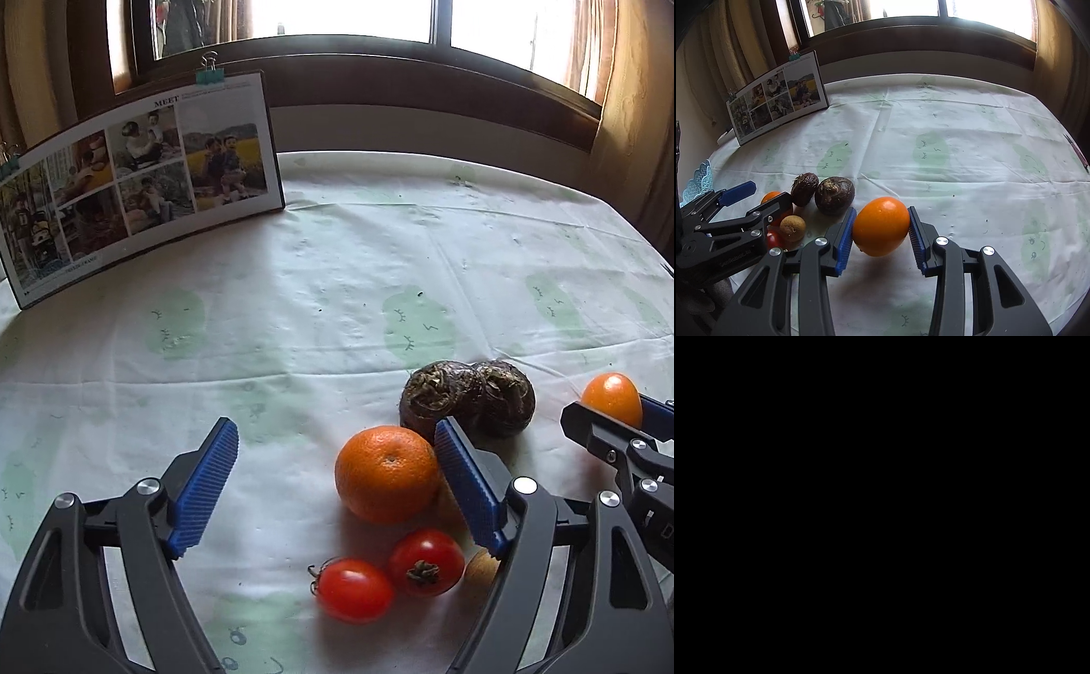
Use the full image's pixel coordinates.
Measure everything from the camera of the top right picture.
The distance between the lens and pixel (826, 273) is 6.0 centimetres.
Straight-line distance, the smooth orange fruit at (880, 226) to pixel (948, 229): 6.6 centimetres.
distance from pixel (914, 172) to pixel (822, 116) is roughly 22.7 centimetres
